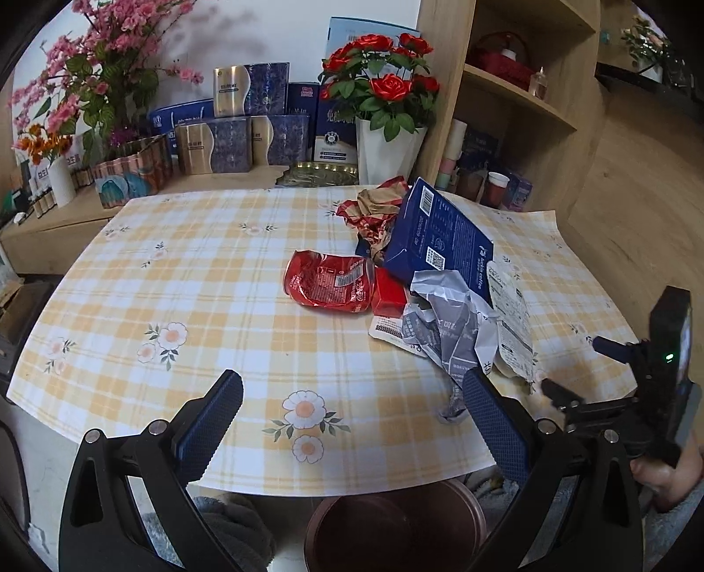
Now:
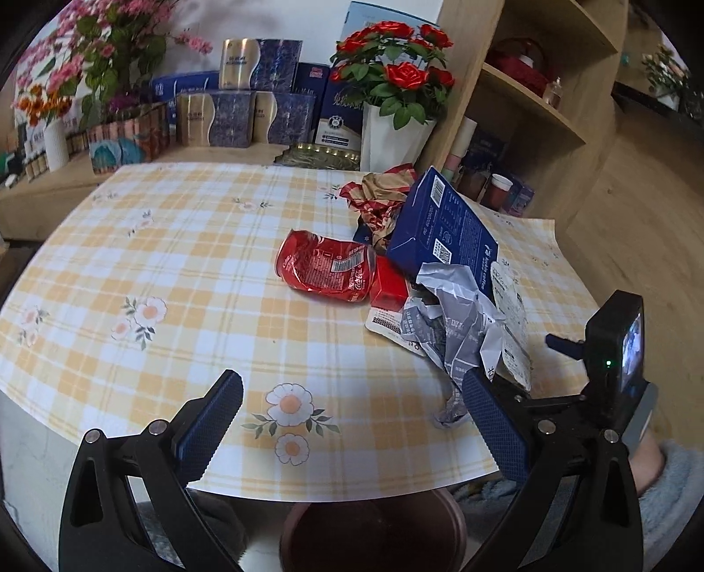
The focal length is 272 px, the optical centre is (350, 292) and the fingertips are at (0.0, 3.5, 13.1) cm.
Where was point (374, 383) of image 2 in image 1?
[381, 385]
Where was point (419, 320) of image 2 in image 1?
[418, 324]
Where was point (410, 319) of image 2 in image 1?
[410, 324]
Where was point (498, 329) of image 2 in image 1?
[491, 326]
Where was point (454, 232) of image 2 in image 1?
[446, 238]
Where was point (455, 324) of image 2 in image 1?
[448, 325]
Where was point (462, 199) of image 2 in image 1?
[453, 205]
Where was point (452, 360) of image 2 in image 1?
[450, 359]
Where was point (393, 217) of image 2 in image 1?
[388, 230]
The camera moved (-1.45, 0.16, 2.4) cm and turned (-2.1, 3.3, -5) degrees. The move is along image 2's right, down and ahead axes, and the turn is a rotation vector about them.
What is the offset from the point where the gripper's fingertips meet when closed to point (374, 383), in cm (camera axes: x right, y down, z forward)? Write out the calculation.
In image 1: (381, 385)
Lens distortion: small
Corrected for the turn = (381, 385) rotated by (2.1, -3.3, 5) degrees = (357, 375)
Disparity in x = 357 − 374 = -17 px
Pixels from centre = 357 − 350 = 7 px
Depth = (focal length × move right − pixels from centre × move ahead) / disparity = (272 × (-1.45) − 7 × 2.4) / (-17) = (-394.4 − 16.8) / (-17) = -411.2 / (-17) = 24.2 cm
Right of the camera ≈ 2.3 cm
Down from the camera ≈ 8.4 cm
From the fingertips = (right, down, depth) − fingertips = (2.3, 8.4, 24.2) − (0.0, 3.5, 13.1) = (2.3, 4.9, 11.1) cm
Would closing now pinch that exact spot? no
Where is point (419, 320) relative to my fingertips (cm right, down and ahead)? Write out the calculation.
In image 1: (418, 324)
Lens distortion: small
Corrected for the turn = (418, 324) rotated by (2.1, -3.3, 5) degrees = (399, 319)
Disparity in x = 399 − 419 = -20 px
Pixels from centre = 399 − 350 = 49 px
Depth = (focal length × move right − pixels from centre × move ahead) / disparity = (272 × (-1.45) − 49 × 2.4) / (-20) = (-394.4 − 117.6) / (-20) = -512 / (-20) = 25.6 cm
Right of the camera ≈ 6.7 cm
Down from the camera ≈ 2.7 cm
From the fingertips = (right, down, depth) − fingertips = (6.7, 2.7, 25.6) − (0.0, 3.5, 13.1) = (6.7, -0.8, 12.5) cm
Would closing now pinch that exact spot? no
